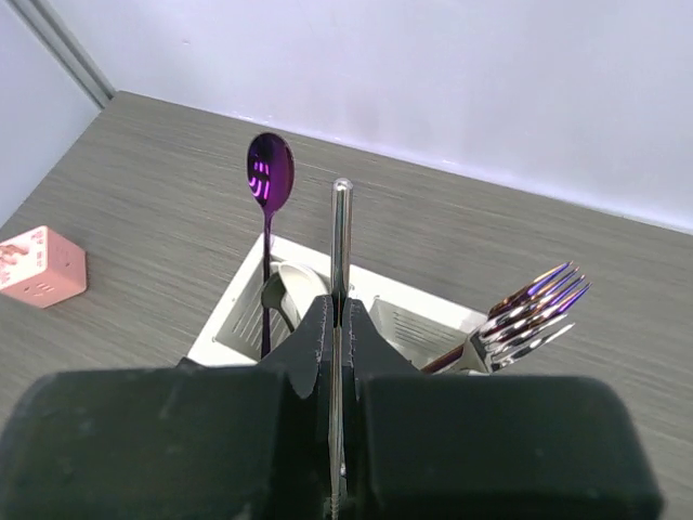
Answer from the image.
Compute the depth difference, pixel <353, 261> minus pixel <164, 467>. about 420 millimeters
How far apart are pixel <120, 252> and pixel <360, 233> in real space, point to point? about 283 millimeters
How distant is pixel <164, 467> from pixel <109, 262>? about 533 millimeters
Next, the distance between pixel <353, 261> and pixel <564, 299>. about 248 millimeters
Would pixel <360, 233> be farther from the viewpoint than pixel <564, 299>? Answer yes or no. yes
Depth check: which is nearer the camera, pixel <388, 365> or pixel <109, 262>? pixel <388, 365>
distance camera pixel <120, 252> about 496 millimeters
